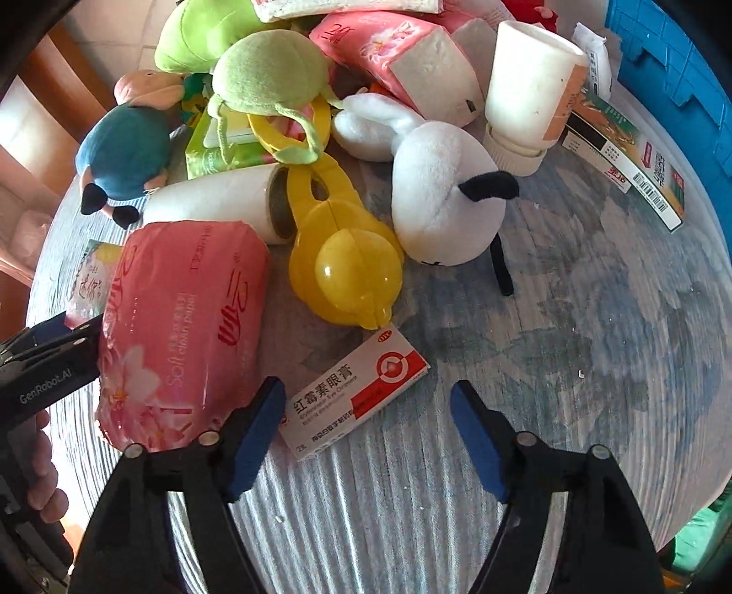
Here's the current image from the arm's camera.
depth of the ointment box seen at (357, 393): 11.5 centimeters
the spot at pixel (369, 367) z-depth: 11.7 centimeters
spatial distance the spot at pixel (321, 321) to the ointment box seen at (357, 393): 4.5 centimeters
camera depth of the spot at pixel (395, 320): 14.0 centimeters
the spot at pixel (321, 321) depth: 14.4 centimeters
